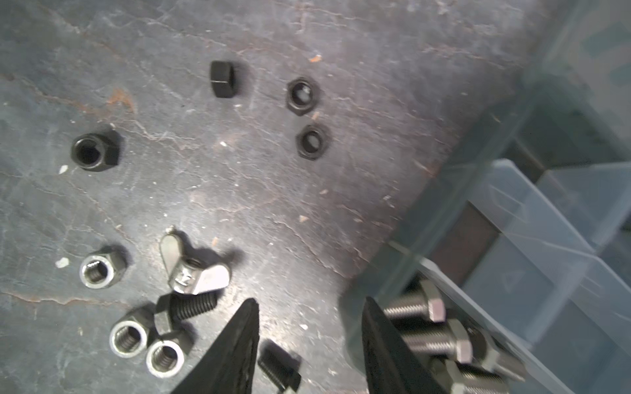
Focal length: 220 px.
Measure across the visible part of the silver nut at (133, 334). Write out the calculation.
Actual size ~ 2.3 cm
Edge pixels: (121, 318), (144, 348)
Apparent size = sqrt((144 - 121)**2 + (348 - 318)**2) = 38 px
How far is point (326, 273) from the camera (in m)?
0.167
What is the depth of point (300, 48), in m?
0.164
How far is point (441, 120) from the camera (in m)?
0.175
